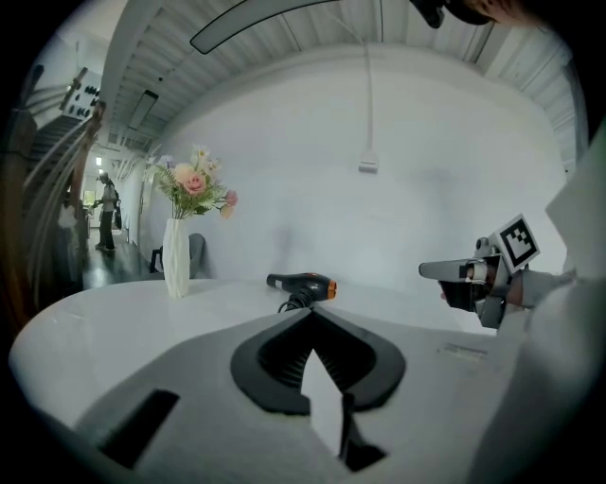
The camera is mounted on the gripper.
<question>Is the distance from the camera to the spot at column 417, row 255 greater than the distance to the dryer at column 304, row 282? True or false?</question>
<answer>true</answer>
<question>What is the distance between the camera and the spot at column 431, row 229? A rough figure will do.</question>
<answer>53 centimetres</answer>
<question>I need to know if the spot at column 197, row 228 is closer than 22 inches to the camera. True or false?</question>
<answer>false</answer>
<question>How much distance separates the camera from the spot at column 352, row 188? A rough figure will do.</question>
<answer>66 centimetres</answer>
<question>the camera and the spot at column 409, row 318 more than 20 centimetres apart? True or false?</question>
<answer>true</answer>
